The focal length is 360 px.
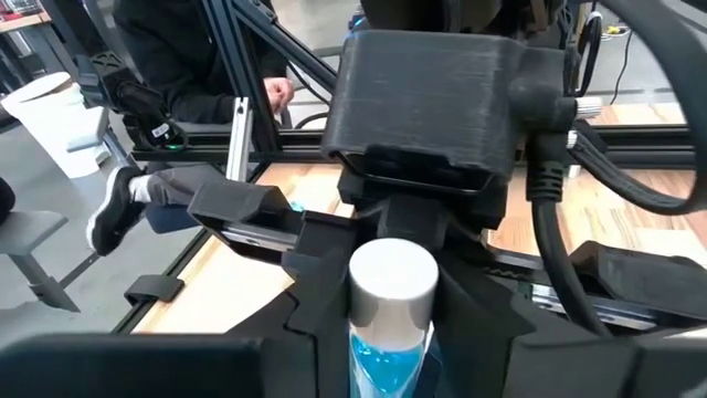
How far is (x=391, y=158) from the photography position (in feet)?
0.312

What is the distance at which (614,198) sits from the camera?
1.245 ft

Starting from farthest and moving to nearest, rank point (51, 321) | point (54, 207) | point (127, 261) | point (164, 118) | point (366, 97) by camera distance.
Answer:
point (54, 207), point (127, 261), point (51, 321), point (164, 118), point (366, 97)

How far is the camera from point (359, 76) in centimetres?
9.4

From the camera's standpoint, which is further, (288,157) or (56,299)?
(56,299)

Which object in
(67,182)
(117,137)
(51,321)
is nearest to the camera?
(51,321)

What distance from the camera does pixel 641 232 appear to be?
1.101ft

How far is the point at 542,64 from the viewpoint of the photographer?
0.283 feet

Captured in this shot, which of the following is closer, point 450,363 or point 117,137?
point 450,363

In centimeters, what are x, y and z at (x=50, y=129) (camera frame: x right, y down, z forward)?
(-191.5, -44.1, 223.8)

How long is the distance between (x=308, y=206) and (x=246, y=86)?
7.42 inches

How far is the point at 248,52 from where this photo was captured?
1.515 ft

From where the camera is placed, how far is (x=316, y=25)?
392.1cm

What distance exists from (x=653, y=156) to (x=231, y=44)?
522 millimetres

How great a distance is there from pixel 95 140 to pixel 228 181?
110.2 centimetres

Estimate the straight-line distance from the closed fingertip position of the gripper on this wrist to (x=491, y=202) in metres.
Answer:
0.044

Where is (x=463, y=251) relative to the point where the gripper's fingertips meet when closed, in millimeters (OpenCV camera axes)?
(31, 1, 26)

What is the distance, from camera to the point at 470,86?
3.42 inches

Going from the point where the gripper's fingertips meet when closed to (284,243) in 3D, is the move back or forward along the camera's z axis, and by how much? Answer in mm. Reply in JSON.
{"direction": "forward", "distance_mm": 49}

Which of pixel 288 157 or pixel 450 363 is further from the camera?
pixel 288 157

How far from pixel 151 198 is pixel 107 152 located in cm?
212.7

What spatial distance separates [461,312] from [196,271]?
37.0cm

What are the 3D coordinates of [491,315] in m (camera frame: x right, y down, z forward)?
(0.025, 0.021, 0.065)

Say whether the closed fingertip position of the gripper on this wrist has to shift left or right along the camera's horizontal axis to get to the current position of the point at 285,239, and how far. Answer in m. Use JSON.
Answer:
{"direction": "left", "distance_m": 0.040}

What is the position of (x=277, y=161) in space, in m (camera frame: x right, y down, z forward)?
(-0.117, -0.059, 0.555)

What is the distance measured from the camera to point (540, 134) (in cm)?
9.3

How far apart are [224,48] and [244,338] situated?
1.639ft
